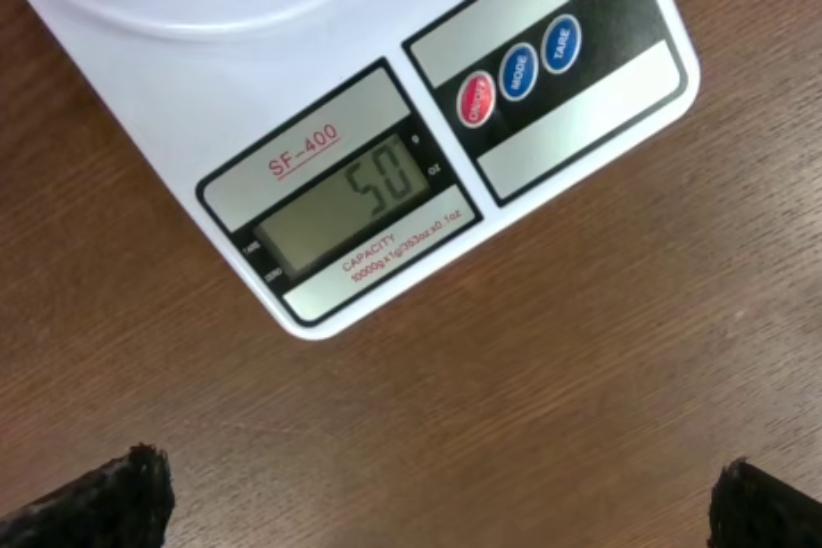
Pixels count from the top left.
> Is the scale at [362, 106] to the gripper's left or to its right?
left
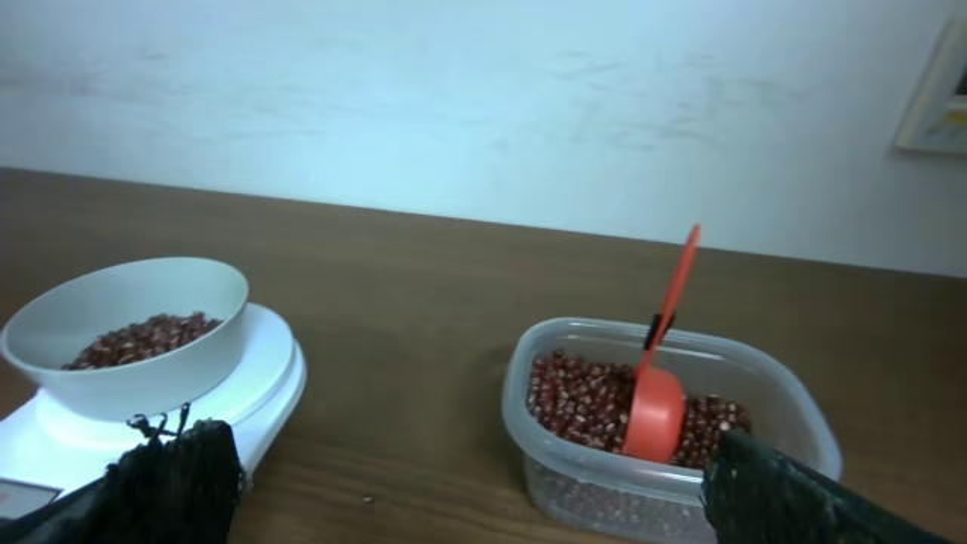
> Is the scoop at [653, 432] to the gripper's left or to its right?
right
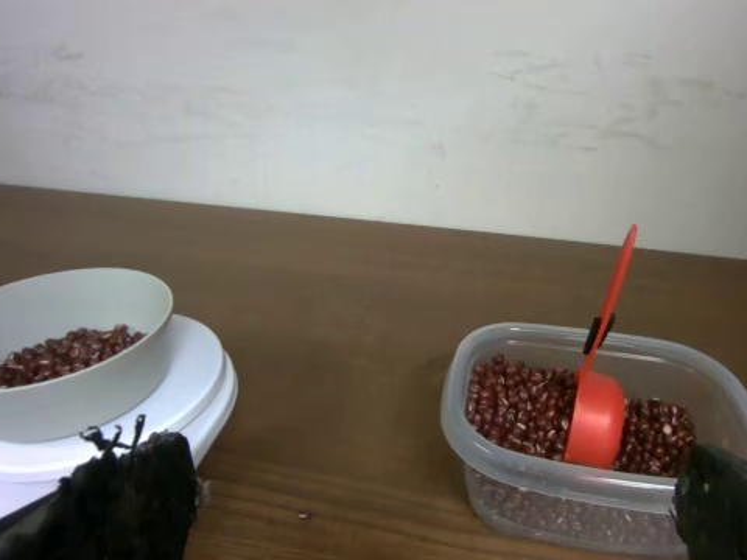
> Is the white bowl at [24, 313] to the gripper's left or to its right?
left
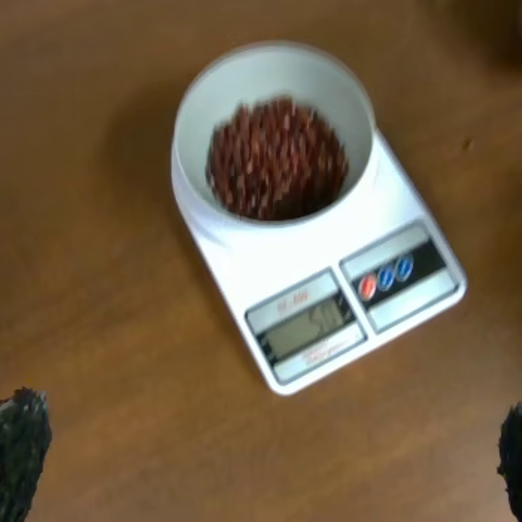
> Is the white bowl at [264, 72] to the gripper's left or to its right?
left
